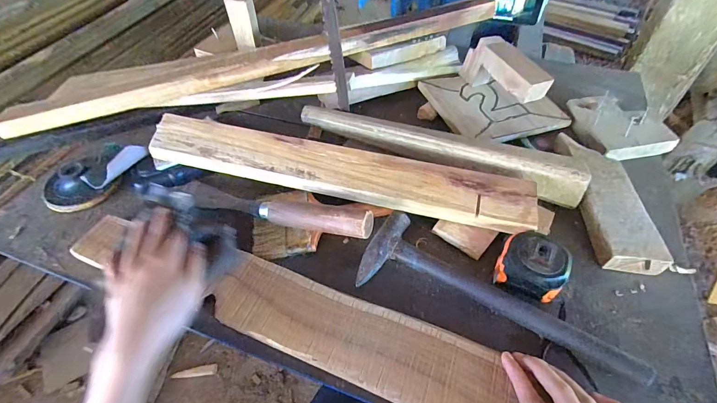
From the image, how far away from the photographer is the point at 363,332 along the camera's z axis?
327 millimetres

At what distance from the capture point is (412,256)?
0.371m

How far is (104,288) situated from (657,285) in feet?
1.834

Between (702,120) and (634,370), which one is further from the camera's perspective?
(702,120)

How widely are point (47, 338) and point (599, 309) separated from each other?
1.334 m

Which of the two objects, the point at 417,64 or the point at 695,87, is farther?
the point at 695,87

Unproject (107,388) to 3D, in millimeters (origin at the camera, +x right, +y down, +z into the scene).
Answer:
(-192, 144, 270)

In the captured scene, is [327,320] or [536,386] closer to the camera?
[536,386]

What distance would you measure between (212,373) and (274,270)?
81.0 centimetres

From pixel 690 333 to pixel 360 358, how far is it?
315 millimetres

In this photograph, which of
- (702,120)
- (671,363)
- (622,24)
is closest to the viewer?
(671,363)

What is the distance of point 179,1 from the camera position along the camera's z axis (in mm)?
1574

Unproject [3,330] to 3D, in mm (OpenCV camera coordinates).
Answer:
(-979, 357, 971)

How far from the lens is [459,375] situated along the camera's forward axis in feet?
0.989

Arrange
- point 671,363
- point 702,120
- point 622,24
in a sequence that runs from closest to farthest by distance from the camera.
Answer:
point 671,363, point 702,120, point 622,24

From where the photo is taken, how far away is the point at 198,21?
65.24 inches

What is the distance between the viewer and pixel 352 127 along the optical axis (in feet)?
1.544

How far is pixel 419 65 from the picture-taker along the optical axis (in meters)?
0.569

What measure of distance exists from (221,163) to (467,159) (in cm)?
29.8

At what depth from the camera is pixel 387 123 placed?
1.521 feet

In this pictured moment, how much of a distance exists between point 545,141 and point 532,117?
0.039 m

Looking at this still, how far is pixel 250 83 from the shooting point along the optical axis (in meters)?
0.542

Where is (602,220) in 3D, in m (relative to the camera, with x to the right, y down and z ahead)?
(0.268, 0.021, 0.386)
